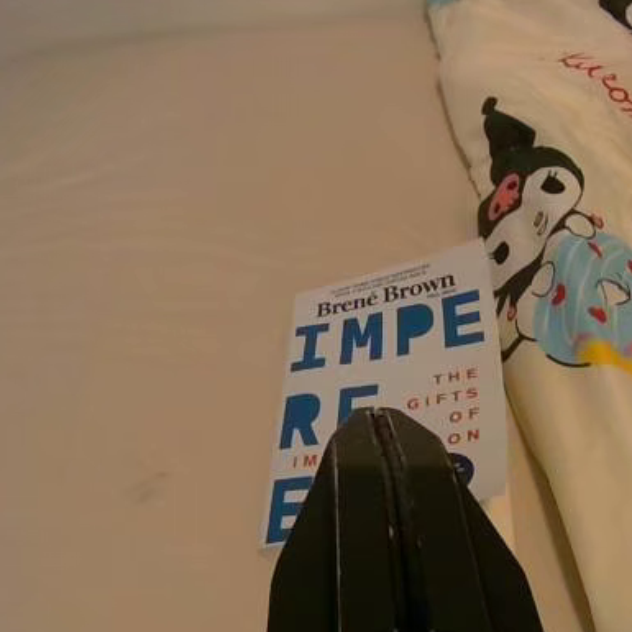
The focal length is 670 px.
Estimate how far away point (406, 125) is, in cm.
67.3
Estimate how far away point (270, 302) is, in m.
0.514
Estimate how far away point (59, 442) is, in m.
0.453
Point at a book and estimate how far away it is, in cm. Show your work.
Pixel: (398, 378)
Opposite edges: (279, 416), (501, 366)
Size in the image = √((501 − 279)² + (416 − 366)²) = 228 px
Physical size ≈ 14.0 cm
Distance from the camera = focal length × physical size ÷ size in the image = 670 × 14.0 ÷ 228 = 41.1 cm
